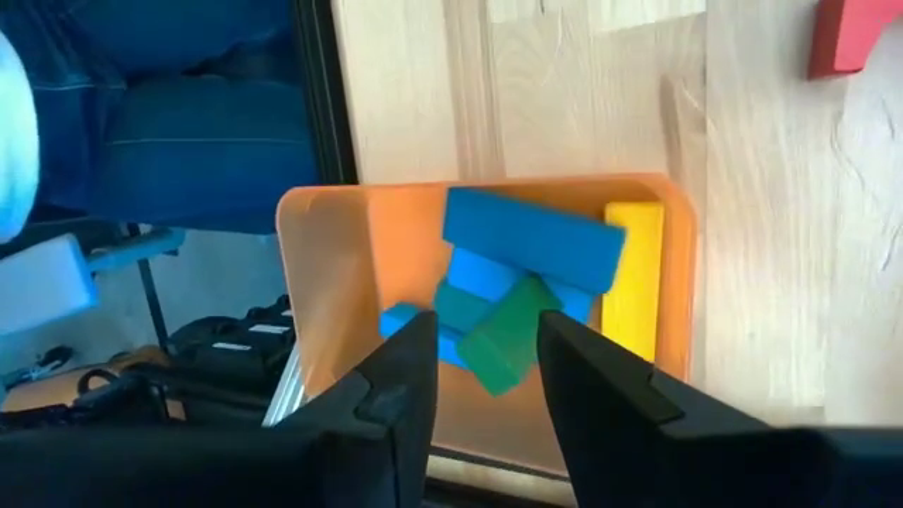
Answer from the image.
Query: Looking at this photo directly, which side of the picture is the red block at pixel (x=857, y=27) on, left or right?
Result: Right
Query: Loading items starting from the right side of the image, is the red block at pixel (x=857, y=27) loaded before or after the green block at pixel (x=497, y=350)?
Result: Before
